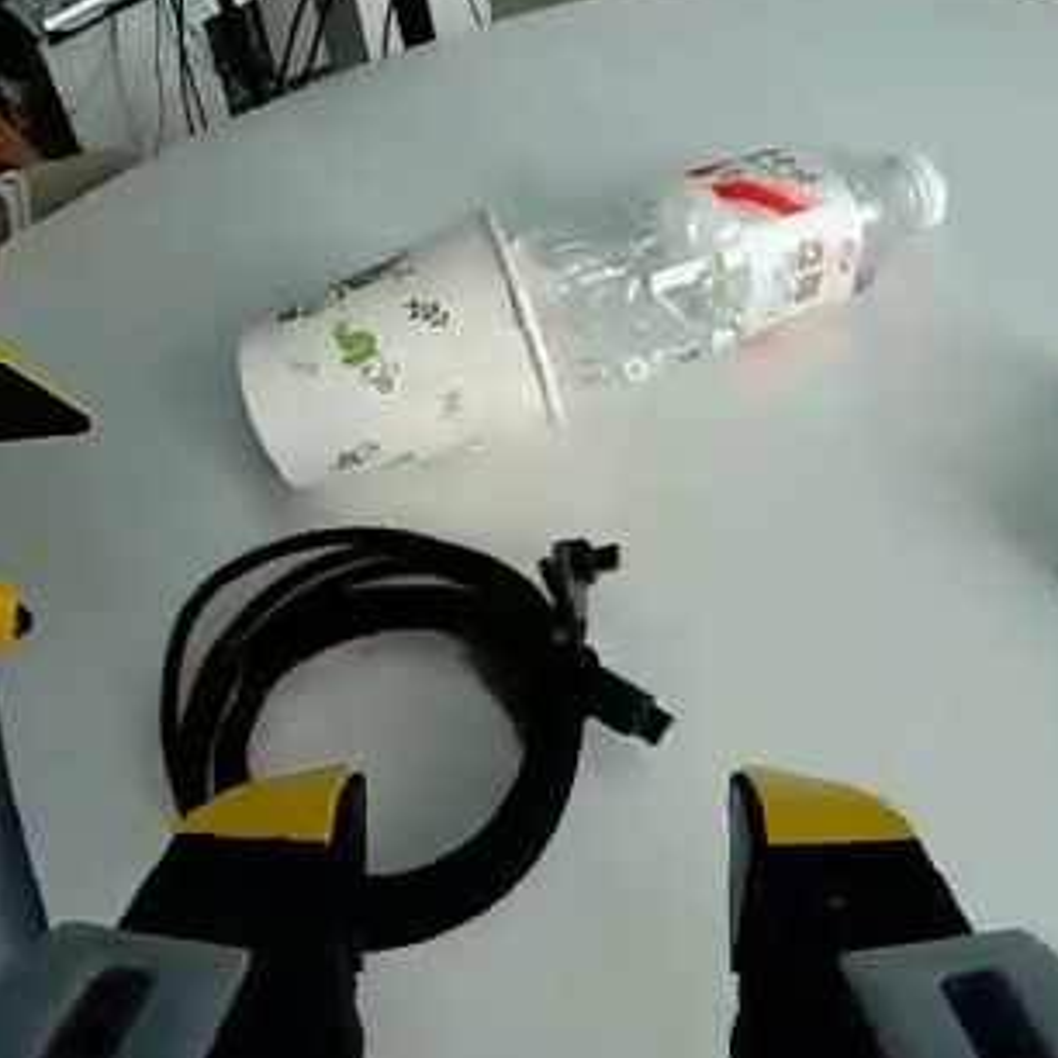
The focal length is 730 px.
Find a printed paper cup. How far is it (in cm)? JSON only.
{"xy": [416, 361], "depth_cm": 18.8}
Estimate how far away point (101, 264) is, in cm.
35.6
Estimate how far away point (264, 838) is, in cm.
8.2
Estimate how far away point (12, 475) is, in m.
0.25
